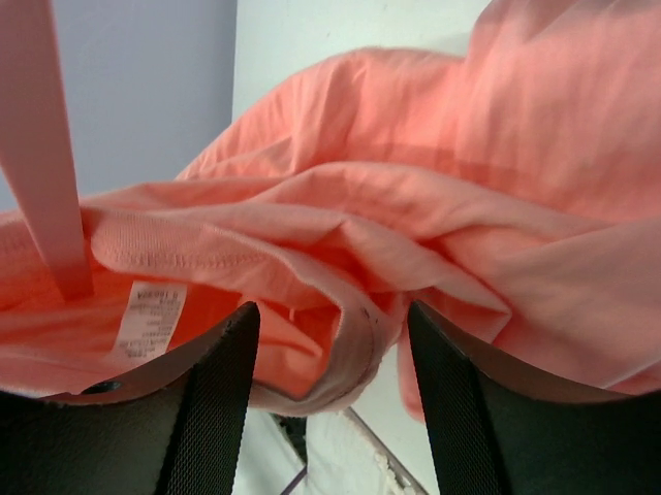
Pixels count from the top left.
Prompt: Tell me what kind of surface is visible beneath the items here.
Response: The items are on a plain, pale white or light grey surface.

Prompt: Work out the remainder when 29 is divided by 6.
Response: The remainder is 5.

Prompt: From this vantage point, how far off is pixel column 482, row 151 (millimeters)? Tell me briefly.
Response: Maybe 152 millimeters.

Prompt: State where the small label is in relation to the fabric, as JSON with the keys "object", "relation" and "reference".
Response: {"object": "label", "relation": "in", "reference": "pink fabric"}

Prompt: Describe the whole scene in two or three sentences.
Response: A crumpled coral-pink piece of fabric, which looks like a garment, lies on a pale surface with a small pale label showing inside its opening. Two black gripper fingers reach in from the bottom of the view, close to the edge of the fabric. A flat pink strip comes down from the upper left.

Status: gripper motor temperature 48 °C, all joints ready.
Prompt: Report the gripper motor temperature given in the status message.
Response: The gripper motor temperature is 48 °C.

